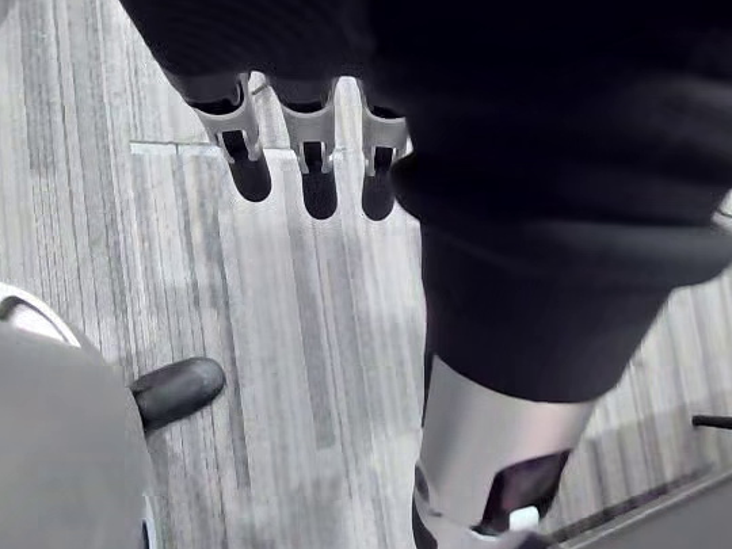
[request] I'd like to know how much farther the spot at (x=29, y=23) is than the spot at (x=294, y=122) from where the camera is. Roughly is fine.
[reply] 410 mm
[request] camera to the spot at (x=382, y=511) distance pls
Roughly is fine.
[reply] 614 mm
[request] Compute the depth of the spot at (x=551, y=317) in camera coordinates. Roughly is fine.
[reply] 56 mm
